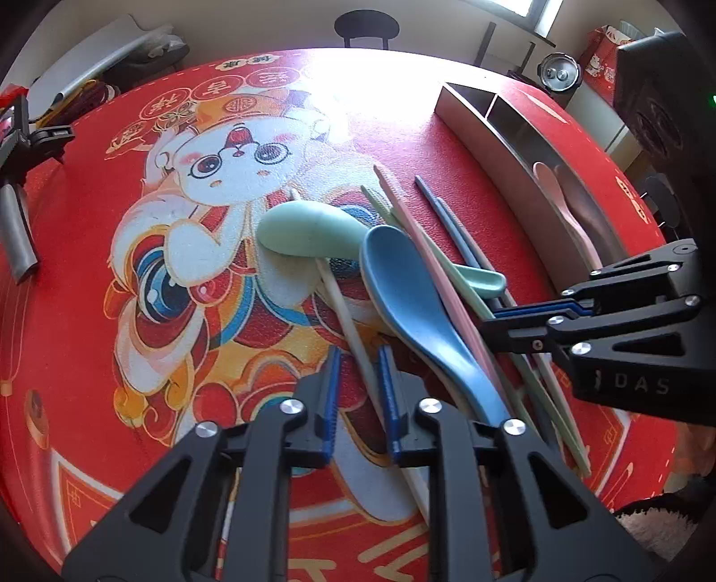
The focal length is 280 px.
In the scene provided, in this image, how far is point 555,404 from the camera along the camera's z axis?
130 millimetres

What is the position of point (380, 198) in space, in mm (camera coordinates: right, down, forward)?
(16, -61, 181)

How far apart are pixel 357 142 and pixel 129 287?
203 mm

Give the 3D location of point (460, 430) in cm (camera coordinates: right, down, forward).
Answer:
(2.8, 3.9, 6.5)

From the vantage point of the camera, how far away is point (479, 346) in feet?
0.409

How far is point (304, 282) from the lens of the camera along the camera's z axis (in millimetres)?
147

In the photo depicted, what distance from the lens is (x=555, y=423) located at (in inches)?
4.81

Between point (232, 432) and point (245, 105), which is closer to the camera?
point (232, 432)

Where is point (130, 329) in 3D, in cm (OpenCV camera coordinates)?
(-13.2, 2.4, 11.8)

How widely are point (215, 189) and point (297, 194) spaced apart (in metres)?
0.061

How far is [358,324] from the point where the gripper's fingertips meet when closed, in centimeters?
1.9

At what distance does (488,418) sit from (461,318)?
2.00 inches

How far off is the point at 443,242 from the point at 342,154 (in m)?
0.105

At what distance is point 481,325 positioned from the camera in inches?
5.36

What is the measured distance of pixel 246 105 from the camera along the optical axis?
0.224 meters

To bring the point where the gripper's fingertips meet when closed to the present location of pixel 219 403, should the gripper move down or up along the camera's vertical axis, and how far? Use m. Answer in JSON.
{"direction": "down", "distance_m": 0.021}

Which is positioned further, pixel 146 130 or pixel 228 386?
pixel 146 130

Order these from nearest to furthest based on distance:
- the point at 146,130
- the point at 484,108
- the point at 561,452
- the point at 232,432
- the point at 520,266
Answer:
the point at 232,432, the point at 561,452, the point at 520,266, the point at 146,130, the point at 484,108

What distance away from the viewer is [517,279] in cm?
16.9

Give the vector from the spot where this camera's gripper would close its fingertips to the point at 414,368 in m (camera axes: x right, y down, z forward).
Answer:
(0.029, 0.006, 0.003)

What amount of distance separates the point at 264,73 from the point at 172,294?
0.318m

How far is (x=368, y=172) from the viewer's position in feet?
0.633

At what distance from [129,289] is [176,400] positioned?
0.077m

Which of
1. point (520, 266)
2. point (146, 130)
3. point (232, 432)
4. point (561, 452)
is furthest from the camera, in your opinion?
point (146, 130)

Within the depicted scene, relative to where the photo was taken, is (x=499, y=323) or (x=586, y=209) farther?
(x=586, y=209)

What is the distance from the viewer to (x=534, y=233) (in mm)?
180

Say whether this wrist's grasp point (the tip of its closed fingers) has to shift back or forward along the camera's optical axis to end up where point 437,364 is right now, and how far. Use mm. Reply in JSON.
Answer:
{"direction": "back", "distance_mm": 18}
